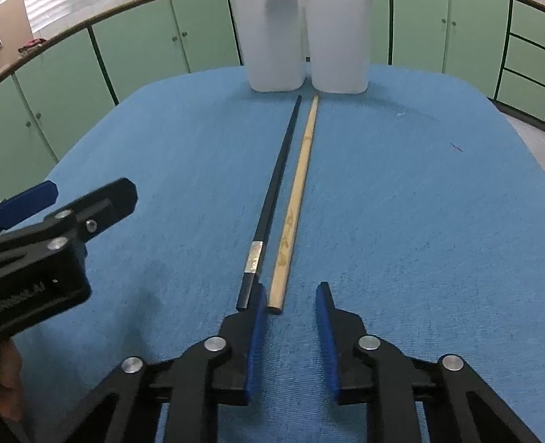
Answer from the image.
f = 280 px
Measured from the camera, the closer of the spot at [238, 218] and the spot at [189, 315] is the spot at [189, 315].
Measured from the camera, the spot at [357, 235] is 15.2 cm away.
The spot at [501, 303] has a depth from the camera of 10.4 cm.
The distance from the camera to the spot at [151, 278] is 15.3 cm.
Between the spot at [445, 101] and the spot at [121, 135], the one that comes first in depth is the spot at [445, 101].
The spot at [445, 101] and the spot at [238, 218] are 27.4 cm apart.
